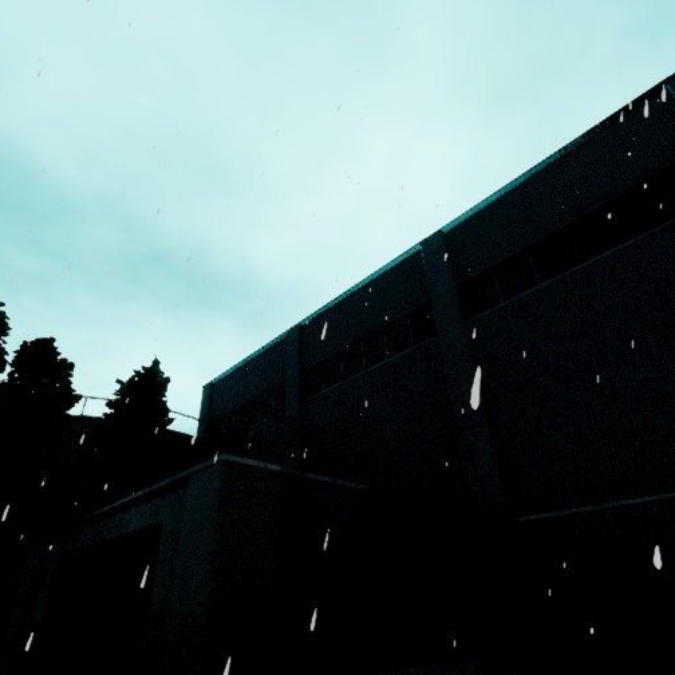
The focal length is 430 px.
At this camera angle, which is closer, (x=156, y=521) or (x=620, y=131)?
(x=156, y=521)

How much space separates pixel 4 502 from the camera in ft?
39.4

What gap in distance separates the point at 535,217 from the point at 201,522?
12694 millimetres

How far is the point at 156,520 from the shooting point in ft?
22.3

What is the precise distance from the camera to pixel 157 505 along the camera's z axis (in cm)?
695

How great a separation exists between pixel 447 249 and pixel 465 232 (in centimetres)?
83

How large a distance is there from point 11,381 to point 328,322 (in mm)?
12076

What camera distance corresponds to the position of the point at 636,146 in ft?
38.9

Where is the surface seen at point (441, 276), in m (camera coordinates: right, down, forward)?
(3.60, -2.11, 14.99)

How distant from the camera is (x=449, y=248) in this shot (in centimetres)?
1550

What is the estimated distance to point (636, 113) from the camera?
12.2 meters

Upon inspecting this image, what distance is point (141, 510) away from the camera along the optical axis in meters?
7.32

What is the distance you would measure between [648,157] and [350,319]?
10878 millimetres

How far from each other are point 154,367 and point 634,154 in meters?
17.2

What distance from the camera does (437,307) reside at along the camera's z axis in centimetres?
1460

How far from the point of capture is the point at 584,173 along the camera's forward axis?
1270cm

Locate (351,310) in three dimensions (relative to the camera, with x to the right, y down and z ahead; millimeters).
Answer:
(597, -1167, 18295)

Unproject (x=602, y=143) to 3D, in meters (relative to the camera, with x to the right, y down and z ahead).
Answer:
(7.66, -5.60, 12.64)

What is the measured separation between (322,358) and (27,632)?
1250 centimetres
